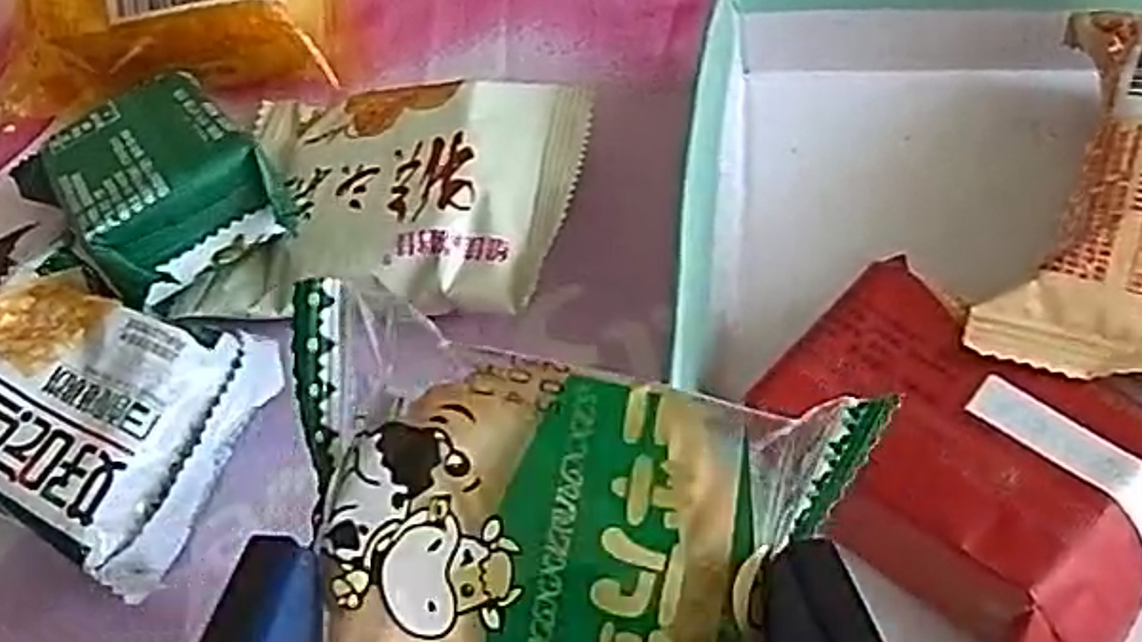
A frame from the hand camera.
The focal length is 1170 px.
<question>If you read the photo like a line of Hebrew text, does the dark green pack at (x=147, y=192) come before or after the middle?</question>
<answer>after</answer>
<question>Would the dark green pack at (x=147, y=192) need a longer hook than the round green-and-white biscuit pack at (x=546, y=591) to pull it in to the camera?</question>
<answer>yes</answer>
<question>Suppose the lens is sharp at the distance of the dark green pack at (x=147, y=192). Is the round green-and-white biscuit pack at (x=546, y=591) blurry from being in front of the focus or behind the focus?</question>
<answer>in front of the focus</answer>
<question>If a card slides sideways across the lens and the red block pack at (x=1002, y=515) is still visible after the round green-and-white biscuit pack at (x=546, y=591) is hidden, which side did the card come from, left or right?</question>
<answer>left</answer>
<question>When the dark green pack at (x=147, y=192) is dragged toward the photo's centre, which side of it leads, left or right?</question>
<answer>right</answer>
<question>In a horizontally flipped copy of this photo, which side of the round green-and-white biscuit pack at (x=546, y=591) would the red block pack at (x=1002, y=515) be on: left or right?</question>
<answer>left</answer>
